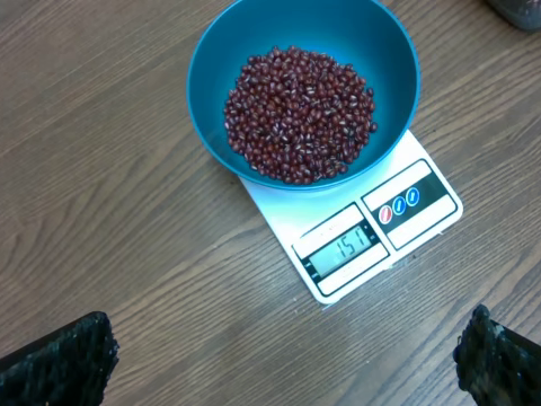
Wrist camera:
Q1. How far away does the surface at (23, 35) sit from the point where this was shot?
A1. 437 millimeters

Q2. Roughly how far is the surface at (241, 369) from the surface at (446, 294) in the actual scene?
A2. 189 millimeters

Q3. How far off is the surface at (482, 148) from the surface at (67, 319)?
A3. 420 millimeters

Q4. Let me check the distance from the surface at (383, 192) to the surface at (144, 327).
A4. 246 millimeters

